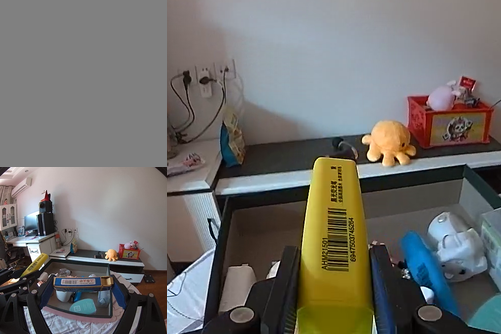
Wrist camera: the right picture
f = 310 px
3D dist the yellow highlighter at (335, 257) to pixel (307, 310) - 0.021 m
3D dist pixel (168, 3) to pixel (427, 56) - 1.138 m
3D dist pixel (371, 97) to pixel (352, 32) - 0.297 m
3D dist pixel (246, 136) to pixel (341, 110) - 0.436 m
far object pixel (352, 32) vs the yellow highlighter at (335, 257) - pixel (352, 32)
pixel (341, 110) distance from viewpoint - 1.347 m
